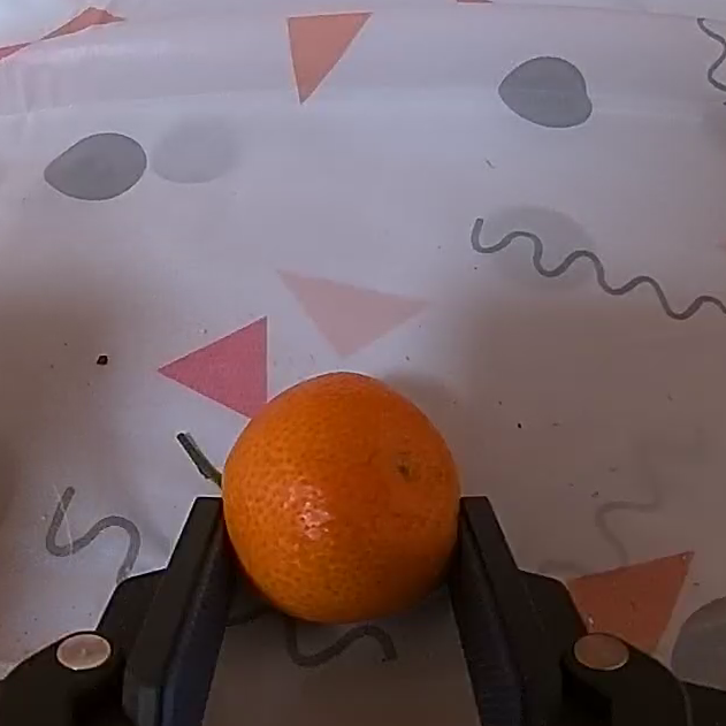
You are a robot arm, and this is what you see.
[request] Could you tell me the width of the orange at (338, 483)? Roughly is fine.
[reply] Approx. 4cm
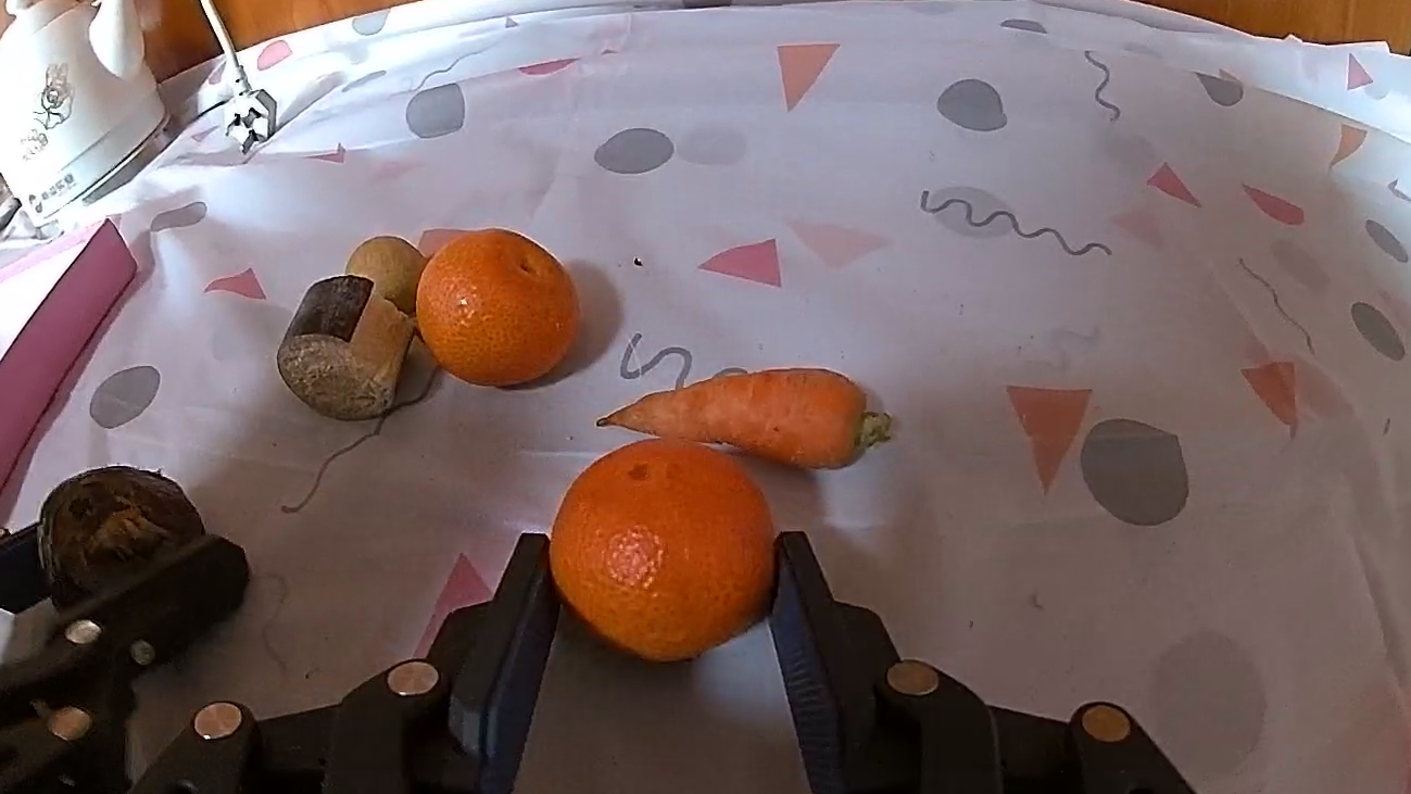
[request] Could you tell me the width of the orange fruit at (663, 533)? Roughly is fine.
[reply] Approx. 4cm
